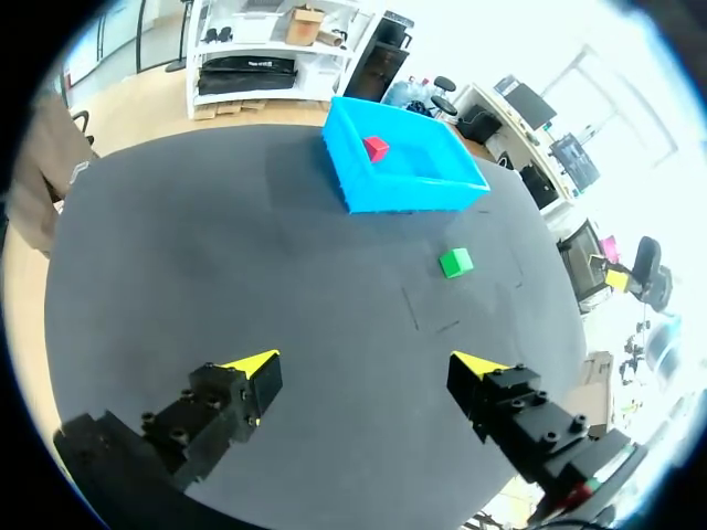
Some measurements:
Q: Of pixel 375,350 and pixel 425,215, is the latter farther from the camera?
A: Yes.
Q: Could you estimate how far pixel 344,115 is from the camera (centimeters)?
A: 24.1
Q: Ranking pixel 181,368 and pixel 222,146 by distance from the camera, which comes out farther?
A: pixel 222,146
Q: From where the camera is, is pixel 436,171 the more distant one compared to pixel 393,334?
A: Yes.
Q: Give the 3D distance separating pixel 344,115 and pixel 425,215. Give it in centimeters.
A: 18.3
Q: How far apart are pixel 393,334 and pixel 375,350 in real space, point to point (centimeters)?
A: 2.8
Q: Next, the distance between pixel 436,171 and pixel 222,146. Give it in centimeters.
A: 35.8
